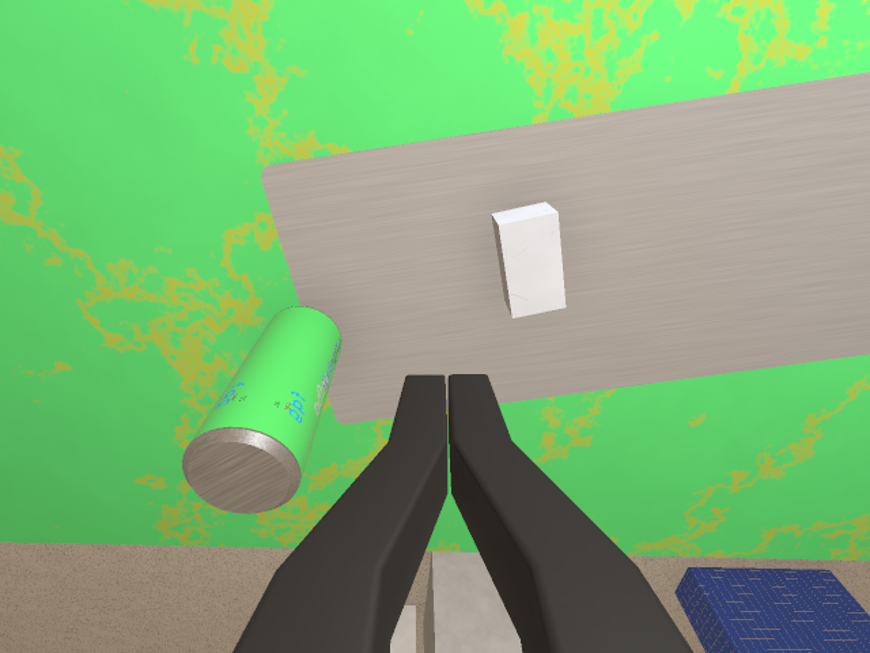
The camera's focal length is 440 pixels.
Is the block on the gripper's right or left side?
right
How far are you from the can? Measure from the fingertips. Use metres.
0.134 m
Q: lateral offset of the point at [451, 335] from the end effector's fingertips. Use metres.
right 0.011 m
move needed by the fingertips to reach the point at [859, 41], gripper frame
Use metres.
right 0.237 m / up 0.088 m / forward 0.213 m
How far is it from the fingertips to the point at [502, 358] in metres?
0.241 m
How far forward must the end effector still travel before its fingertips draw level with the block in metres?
0.177 m
